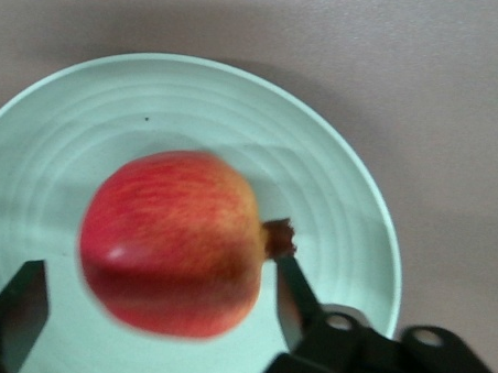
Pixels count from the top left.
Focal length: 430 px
Q1. If the two vertical halves of the frame changed places, would the pomegranate be found to the left of the centre line?
A1. No

Q2. If you covered the left half of this photo with your hand, would most of the pale green plate near (34, 147) still be visible?
A2. No

Q3. After a top-bottom mirror of this image, would the pomegranate sit in the right or left half?
A3. Left

